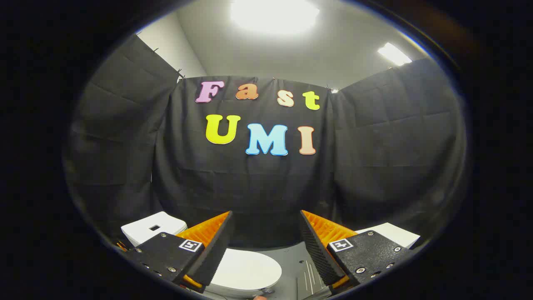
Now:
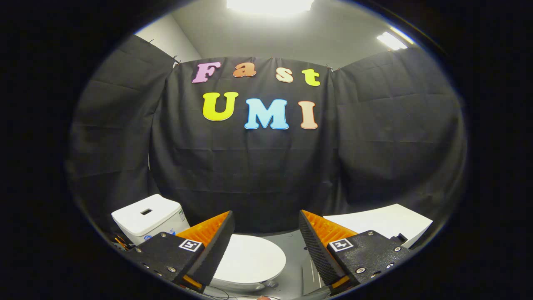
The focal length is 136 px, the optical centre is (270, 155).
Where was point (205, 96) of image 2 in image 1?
[208, 117]
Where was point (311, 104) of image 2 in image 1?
[310, 129]
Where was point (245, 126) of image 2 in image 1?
[246, 151]
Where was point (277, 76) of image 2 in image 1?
[279, 100]
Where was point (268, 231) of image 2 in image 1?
[265, 246]
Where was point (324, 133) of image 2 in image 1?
[322, 157]
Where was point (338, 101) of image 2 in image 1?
[337, 125]
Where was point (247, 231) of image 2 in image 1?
[244, 246]
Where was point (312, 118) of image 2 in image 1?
[311, 144]
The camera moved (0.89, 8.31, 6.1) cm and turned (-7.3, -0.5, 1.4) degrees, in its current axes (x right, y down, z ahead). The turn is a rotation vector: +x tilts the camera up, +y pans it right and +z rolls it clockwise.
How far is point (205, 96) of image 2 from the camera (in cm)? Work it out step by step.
In image 1: (208, 117)
Lens distortion: too large to triangulate
Depth: about 103.4 cm
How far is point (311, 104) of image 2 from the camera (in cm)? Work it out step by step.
In image 1: (310, 129)
Lens distortion: too large to triangulate
Depth: about 113.8 cm
